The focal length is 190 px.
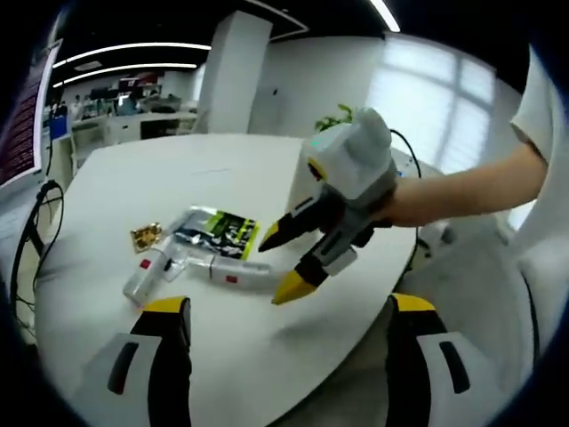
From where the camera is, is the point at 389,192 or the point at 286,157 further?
the point at 286,157

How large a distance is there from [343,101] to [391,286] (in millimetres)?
2791

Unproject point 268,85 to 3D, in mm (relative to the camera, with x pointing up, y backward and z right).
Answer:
(2552, -3177, -416)

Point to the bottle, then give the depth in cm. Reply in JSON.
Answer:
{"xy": [238, 273], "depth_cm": 23.5}

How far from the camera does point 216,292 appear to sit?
22.6 centimetres

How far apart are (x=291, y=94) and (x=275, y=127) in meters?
0.720

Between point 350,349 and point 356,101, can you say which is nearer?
point 350,349

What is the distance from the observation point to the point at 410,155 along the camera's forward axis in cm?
197.2

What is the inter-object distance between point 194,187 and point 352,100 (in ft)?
8.739

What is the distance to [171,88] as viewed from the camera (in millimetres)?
4122

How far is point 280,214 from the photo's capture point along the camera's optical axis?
0.432 metres

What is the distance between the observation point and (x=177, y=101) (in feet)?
8.773

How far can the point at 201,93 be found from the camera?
249.2 cm

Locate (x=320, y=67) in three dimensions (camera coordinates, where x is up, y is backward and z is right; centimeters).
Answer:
(238.3, -239.4, 52.1)

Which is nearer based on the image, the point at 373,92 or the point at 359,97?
the point at 373,92

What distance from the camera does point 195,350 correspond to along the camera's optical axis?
0.489ft

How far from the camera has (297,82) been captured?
9.023 ft

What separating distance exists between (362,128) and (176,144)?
2.979 ft
